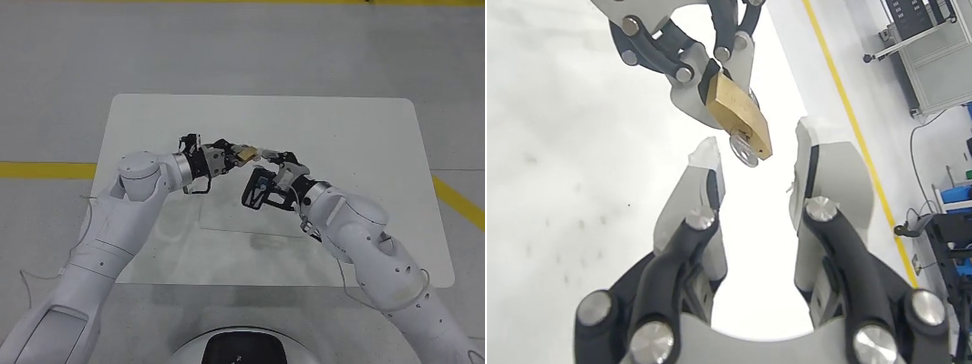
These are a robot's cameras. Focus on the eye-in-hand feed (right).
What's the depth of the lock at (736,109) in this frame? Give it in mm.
160 millimeters
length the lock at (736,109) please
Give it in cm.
5.0 centimeters
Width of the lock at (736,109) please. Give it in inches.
0.9 inches
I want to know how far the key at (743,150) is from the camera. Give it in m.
0.178 meters
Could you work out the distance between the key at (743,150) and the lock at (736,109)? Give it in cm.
2.9 centimeters
